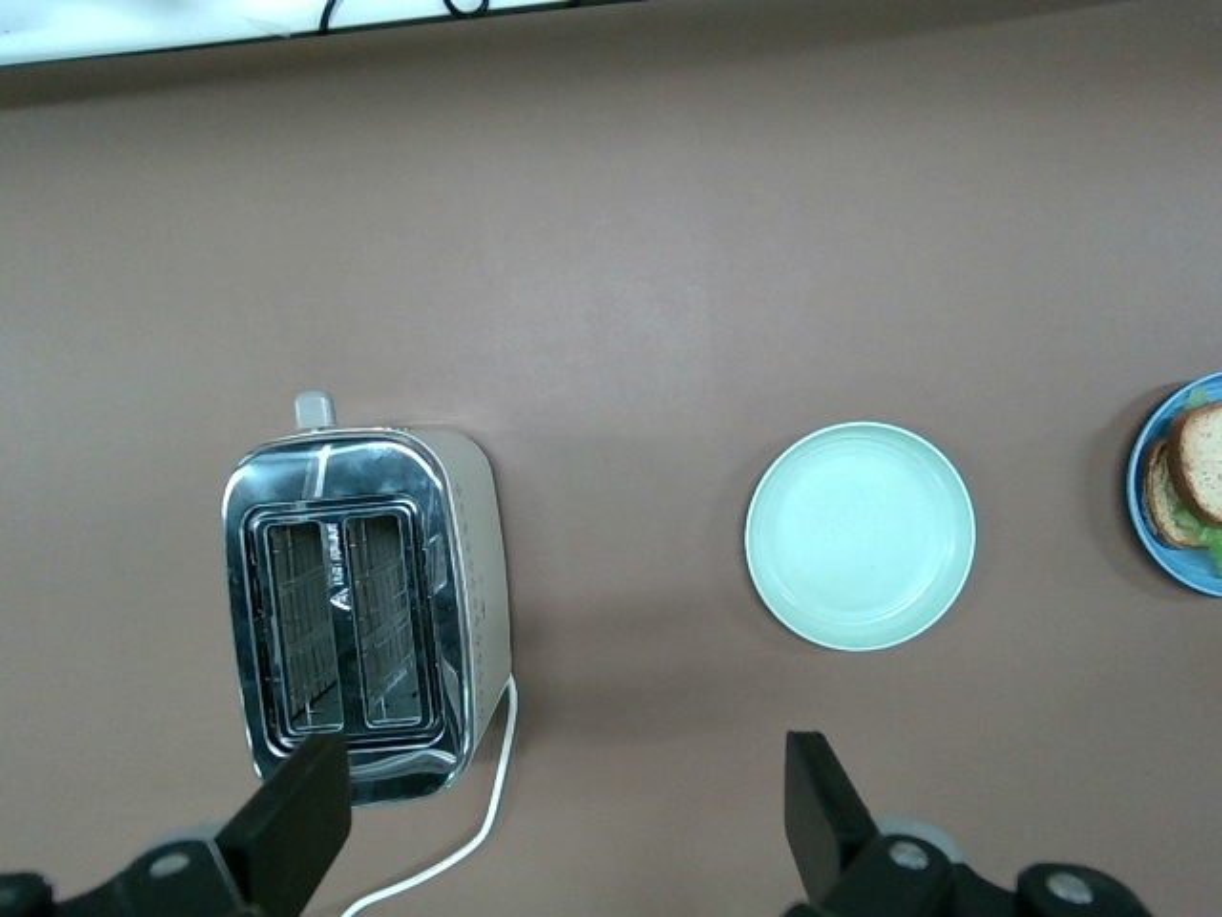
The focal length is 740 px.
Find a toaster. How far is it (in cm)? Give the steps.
Pixel: (363, 533)
Opposite edges: (353, 428), (387, 801)
Size in pixels = √((387 − 353)² + (801 − 428)²) = 375 px
Real size ≈ 24.4 cm
Distance = focal length × real size / size in pixels = 740 × 24.4 / 375 = 48.1 cm
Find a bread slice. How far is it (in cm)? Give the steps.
Pixel: (1194, 444)
Opposite edges: (1194, 411), (1194, 514)
Size in pixels = 514 − 411 = 103 px
Real size ≈ 8.6 cm
Distance = focal length × real size / size in pixels = 740 × 8.6 / 103 = 61.8 cm
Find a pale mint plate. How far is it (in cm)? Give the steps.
Pixel: (860, 516)
Opposite edges: (745, 536), (974, 536)
Size in pixels = 974 − 745 = 229 px
Real size ≈ 19.9 cm
Distance = focal length × real size / size in pixels = 740 × 19.9 / 229 = 64.3 cm
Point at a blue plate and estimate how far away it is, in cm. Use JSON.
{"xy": [1194, 568], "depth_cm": 64.7}
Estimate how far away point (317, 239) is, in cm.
64.5
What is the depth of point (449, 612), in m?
0.479
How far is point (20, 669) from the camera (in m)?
0.670
